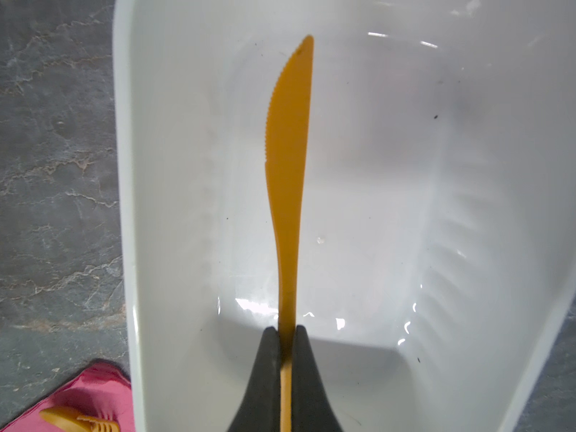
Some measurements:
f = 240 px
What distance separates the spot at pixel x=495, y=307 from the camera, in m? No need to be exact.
0.11 m
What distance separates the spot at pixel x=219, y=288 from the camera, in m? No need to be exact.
0.16 m
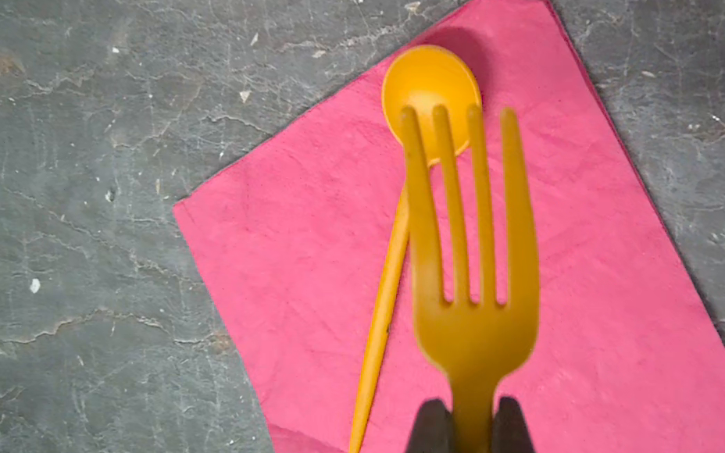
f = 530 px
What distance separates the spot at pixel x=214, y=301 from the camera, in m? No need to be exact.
0.28 m
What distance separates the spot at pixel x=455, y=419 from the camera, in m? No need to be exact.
0.09 m
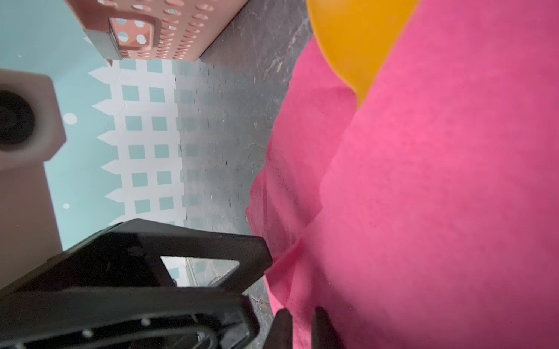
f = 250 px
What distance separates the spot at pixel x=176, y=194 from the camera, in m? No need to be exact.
0.66 m
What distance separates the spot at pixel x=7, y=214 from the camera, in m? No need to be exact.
0.11 m
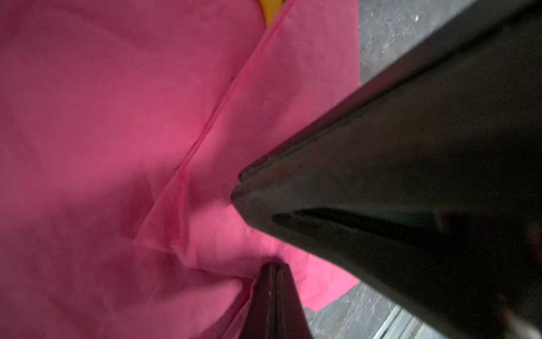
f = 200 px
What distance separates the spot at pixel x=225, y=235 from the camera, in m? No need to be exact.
0.08 m
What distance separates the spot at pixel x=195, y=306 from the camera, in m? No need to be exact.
0.08 m
